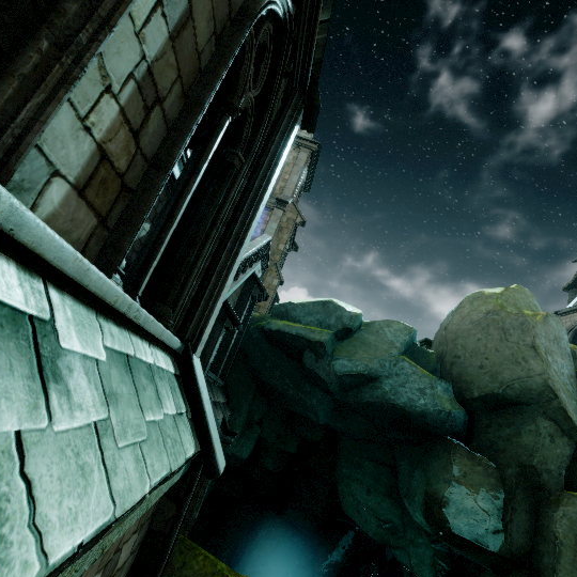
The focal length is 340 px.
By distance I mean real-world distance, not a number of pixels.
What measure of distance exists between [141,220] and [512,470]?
13.3 meters

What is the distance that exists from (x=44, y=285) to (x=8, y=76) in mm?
932

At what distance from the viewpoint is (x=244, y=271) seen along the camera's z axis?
12.5 metres

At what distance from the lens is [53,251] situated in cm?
170

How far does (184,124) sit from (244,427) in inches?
629

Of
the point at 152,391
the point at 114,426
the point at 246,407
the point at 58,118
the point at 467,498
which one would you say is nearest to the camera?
the point at 58,118

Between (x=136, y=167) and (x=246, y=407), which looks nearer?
(x=136, y=167)

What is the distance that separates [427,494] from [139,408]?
1270cm

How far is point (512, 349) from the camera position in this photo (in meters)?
11.6

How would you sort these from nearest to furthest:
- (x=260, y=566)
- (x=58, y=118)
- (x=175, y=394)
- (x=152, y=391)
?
1. (x=58, y=118)
2. (x=152, y=391)
3. (x=175, y=394)
4. (x=260, y=566)

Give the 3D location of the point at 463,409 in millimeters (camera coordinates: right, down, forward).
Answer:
(6402, 4495, 12565)

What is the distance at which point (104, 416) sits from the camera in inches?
76.0

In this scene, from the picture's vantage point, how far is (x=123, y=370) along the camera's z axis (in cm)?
253

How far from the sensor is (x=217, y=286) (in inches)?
208

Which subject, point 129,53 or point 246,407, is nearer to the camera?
point 129,53

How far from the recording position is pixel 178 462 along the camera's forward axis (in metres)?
3.14

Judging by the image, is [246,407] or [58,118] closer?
[58,118]

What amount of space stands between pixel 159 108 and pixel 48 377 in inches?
82.2

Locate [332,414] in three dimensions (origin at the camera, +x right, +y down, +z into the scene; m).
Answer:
(1.97, 5.69, 15.15)

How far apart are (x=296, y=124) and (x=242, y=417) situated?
13521 mm

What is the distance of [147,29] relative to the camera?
220 cm

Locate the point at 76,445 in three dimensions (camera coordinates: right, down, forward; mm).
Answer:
(-1010, 747, 1550)

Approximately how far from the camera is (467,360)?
12.7m
